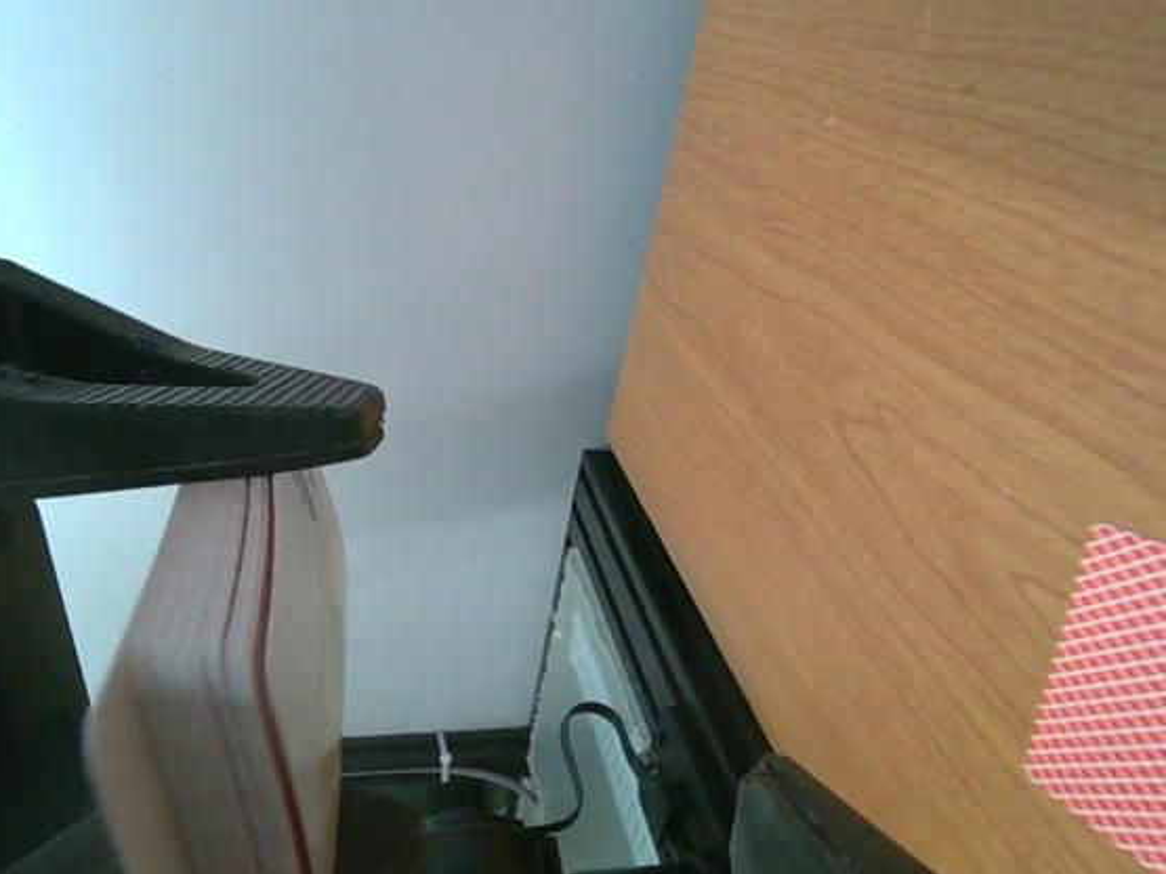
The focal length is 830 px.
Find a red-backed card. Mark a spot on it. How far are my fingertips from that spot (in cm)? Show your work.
Where the fingertips would meet: at (503, 794), depth ~ 9.5 cm
Red-backed card: at (1097, 744), depth ~ 17.3 cm
Forward = object depth - fingertip depth = 17.3 - 9.5 = 7.8 cm
Right of the fingertips ~ 12.7 cm
Down from the fingertips ~ 1.8 cm
Distance = sqrt(forward**2 + right**2 + down**2) = sqrt(7.8**2 + 12.7**2 + 1.8**2) = 15.0 cm
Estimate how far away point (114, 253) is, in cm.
44.2
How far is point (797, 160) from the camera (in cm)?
28.8
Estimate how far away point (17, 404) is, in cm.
8.4
